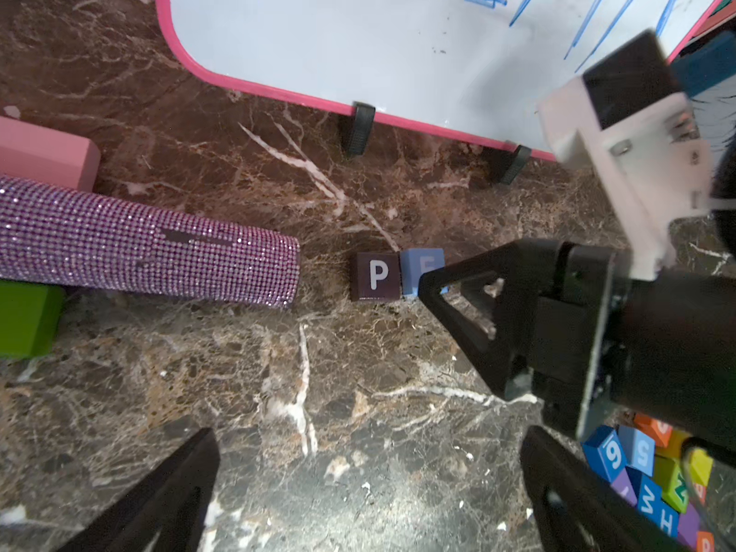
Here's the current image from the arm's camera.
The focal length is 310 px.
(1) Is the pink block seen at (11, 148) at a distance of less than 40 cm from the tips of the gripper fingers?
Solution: Yes.
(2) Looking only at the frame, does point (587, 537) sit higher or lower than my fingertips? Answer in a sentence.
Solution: Point (587, 537) is lower in the frame.
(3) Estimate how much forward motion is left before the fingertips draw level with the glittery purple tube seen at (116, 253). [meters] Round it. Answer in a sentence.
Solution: Depth-wise, along the approach, the glittery purple tube seen at (116, 253) lies in front of the fingers by 0.05 m.
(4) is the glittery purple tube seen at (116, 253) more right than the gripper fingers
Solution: No.
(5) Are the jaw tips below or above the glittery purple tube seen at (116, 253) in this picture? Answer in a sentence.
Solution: In the picture, the jaw tips are below the glittery purple tube seen at (116, 253).
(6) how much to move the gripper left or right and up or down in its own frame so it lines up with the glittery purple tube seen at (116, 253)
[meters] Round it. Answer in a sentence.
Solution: The sideways and vertical offset from the gripper's axis to the glittery purple tube seen at (116, 253) is 0.10 m to the left and 0.04 m up.
